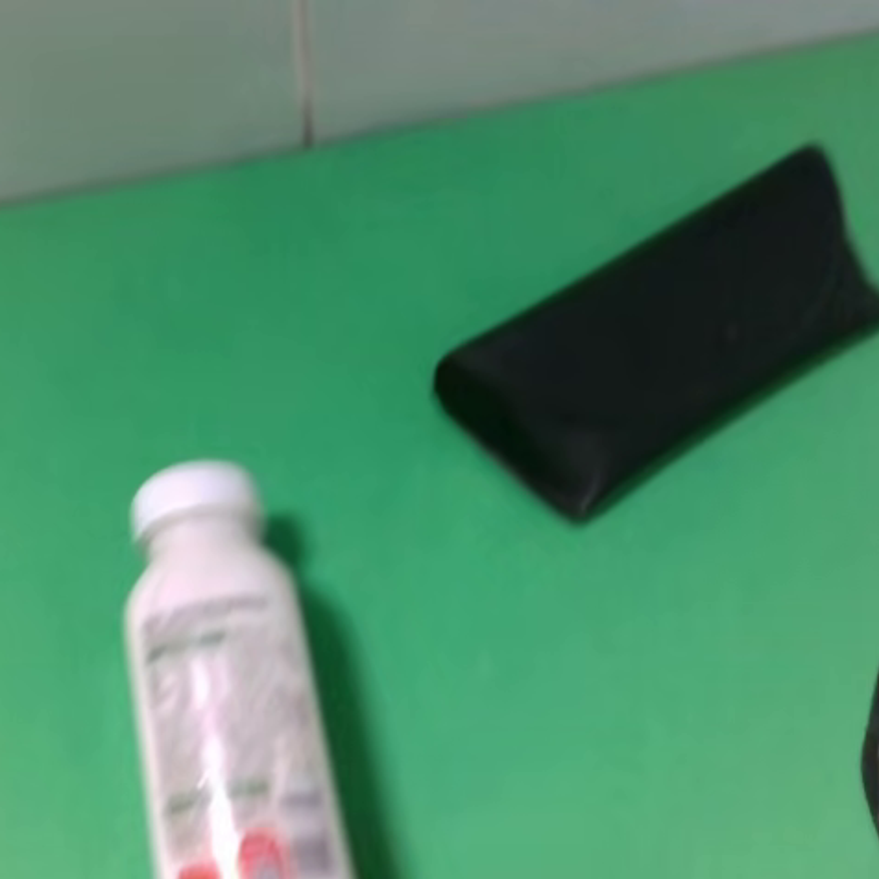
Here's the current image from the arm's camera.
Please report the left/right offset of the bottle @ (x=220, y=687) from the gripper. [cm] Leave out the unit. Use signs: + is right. -4.2
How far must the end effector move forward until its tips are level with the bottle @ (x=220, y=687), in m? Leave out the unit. 0.164
